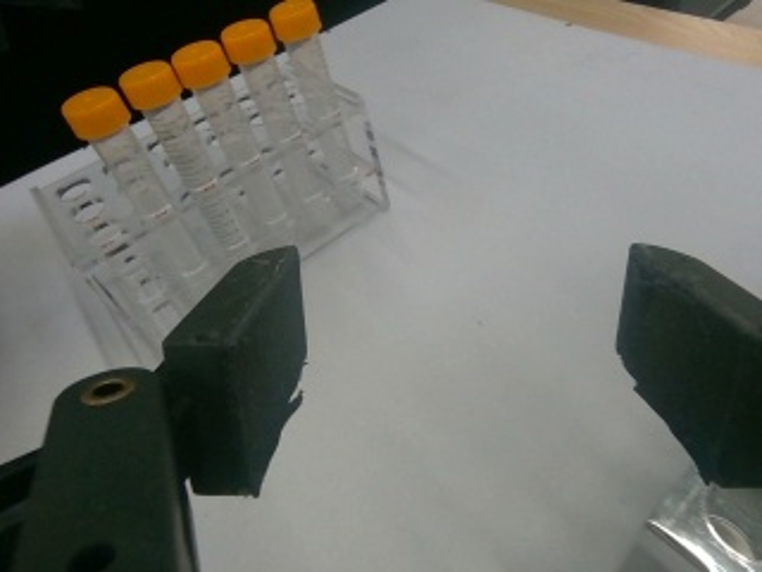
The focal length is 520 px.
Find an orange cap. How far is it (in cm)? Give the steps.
Location: (94, 113)
Edge pixels: (70, 125), (122, 100)
Span in pixels = √((122 - 70)² + (125 - 100)²) = 58 px
Actual span ≈ 2.1 cm
Distance = focal length × actual span / span in pixels = 520 × 2.1 / 58 = 18.8 cm
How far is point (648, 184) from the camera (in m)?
0.295
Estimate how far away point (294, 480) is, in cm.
21.1
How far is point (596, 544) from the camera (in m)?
0.178
